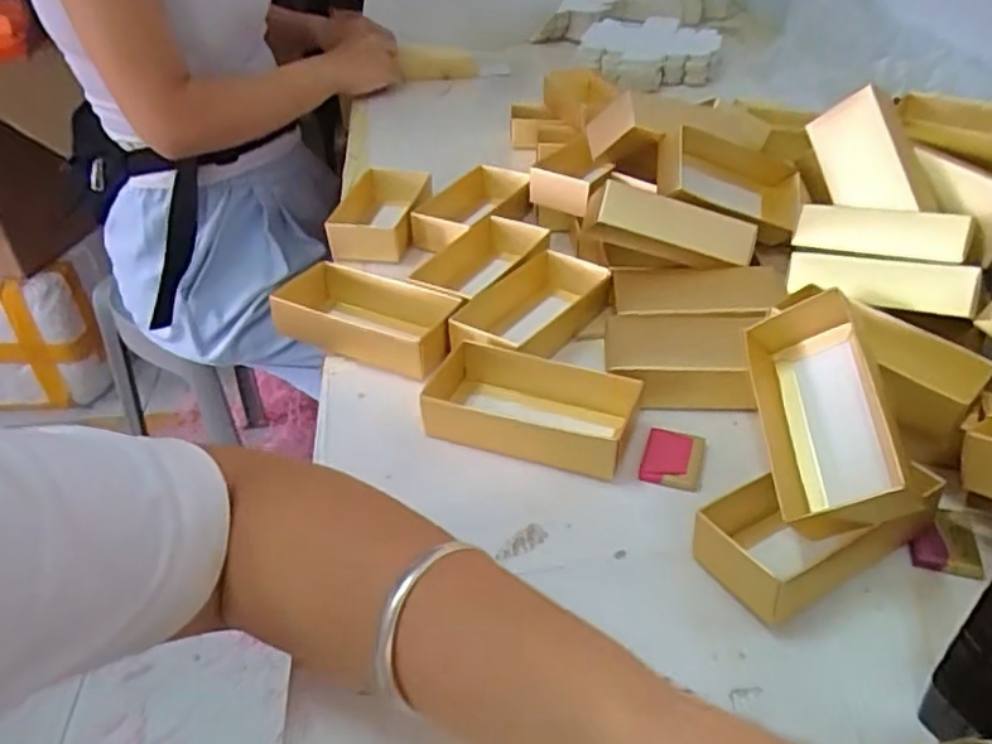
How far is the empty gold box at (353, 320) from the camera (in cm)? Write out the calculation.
Endpoints: (271, 294), (448, 344)
True span ~ 12.4 cm
Span in pixels = sqrt((448 - 271)**2 + (344 - 294)**2) = 184 px
Focal length ~ 730 px
Depth = focal length * true span / span in pixels = 730 * 12.4 / 184 = 49.2 cm
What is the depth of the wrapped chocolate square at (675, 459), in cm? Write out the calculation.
Endpoints: (642, 453), (702, 466)
True span ~ 3.5 cm
Span in pixels = sqrt((702 - 642)**2 + (466 - 453)**2) = 61 px
Depth = focal length * true span / span in pixels = 730 * 3.5 / 61 = 41.9 cm
